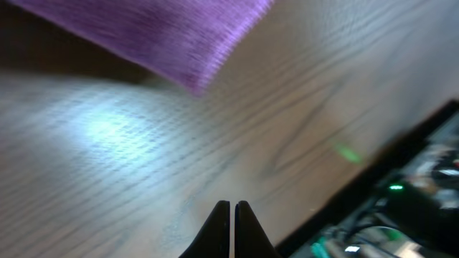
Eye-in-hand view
Query: Can you see if the whole cloth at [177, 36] is left of the fingertips? Reply YES or NO.
Result: YES
Query: If the end effector travels 2 inches straight along where it's pointed, does it stop short of the whole cloth? Reply YES or NO.
Result: NO
Query: up or down in the cam view to aim at the whole cloth
Result: up
